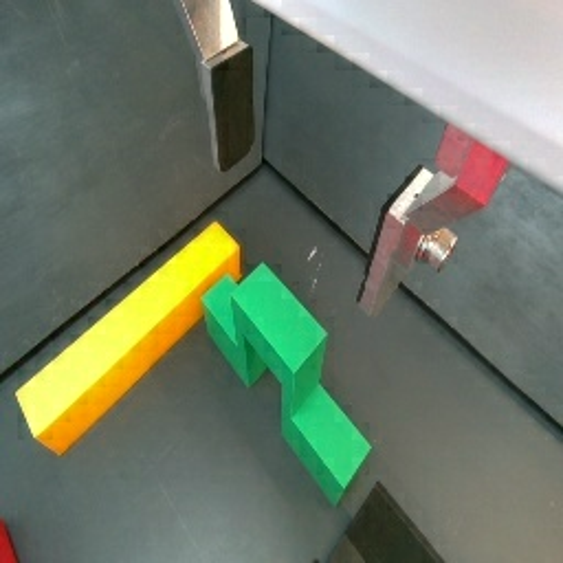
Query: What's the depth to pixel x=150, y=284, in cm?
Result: 31.2
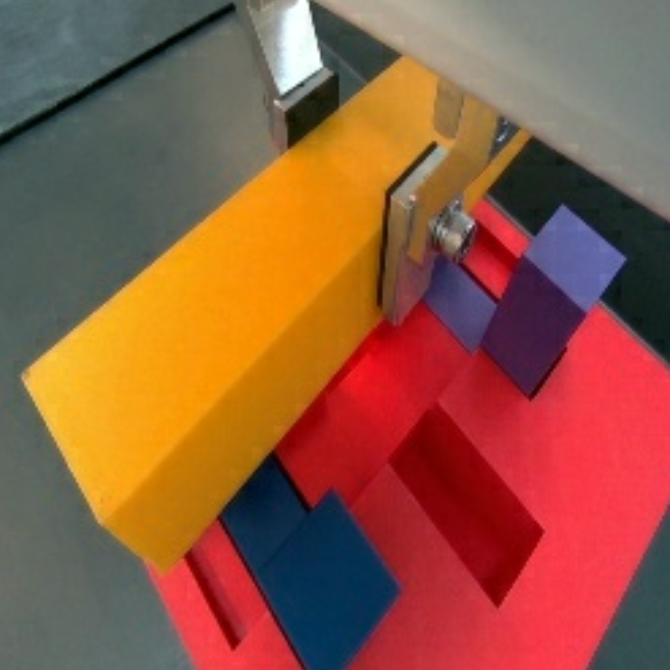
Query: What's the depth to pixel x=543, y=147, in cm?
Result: 27.7
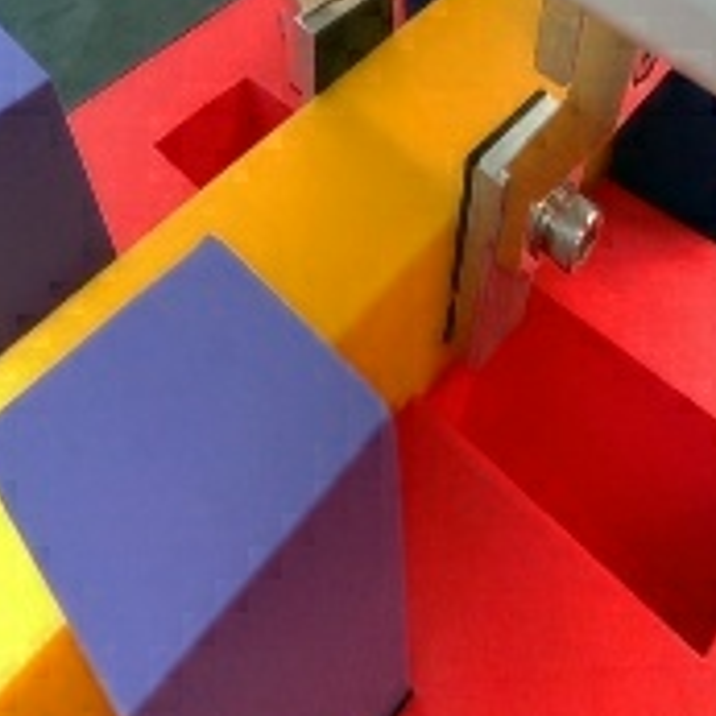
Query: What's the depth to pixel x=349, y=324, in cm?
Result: 10.3
